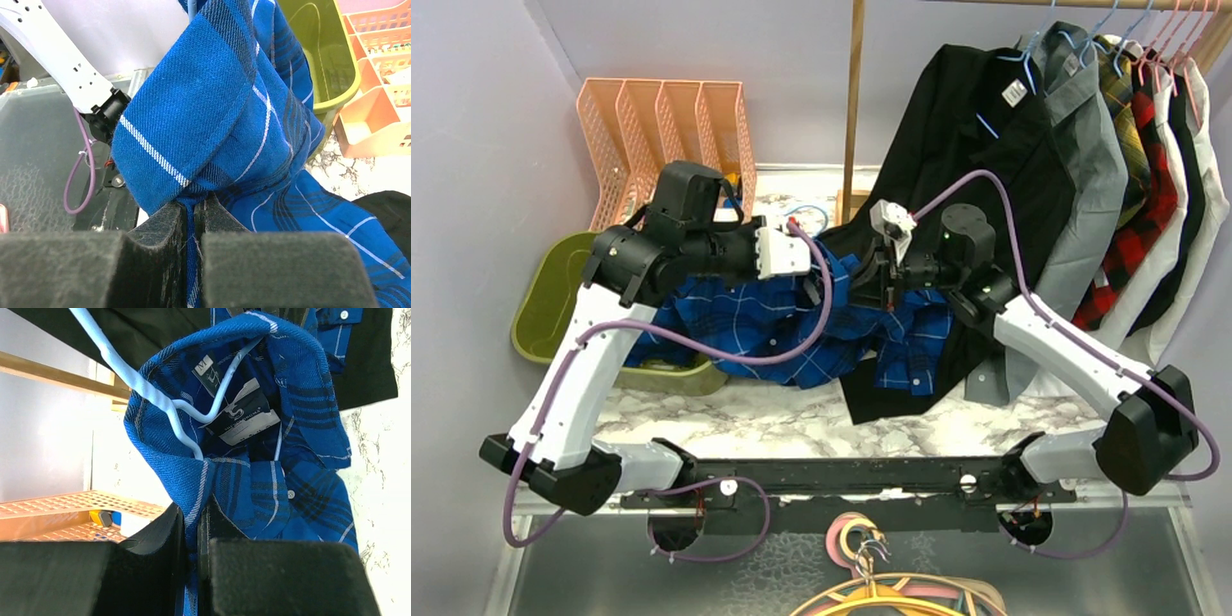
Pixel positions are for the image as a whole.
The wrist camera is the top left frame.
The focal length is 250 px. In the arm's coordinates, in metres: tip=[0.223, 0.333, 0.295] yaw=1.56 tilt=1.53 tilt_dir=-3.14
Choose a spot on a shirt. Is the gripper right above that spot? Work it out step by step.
Shirt: pixel (212, 109)
Going straight down, the gripper lands at: (195, 186)
Error right in the picture ~ 0.018 m
Error up in the picture ~ 0.004 m
Picture right, in the arm's axes = (cos(yaw), sin(yaw)) = (cos(1.56), sin(1.56)) = (0.011, 1.000)
Picture up, in the arm's axes = (-sin(yaw), cos(yaw)) = (-1.000, 0.011)
Move = error right * picture right + error up * picture up = 0.018 * (0.011, 1.000) + 0.004 * (-1.000, 0.011) = (-0.004, 0.018) m
Target = tip + move = (0.223, 0.333) + (-0.004, 0.018) = (0.219, 0.351) m
Distance to move = sqrt((-0.004)**2 + 0.018**2) = 0.018 m
Lined up (within 0.02 m)? 0.018 < 0.02, so yes
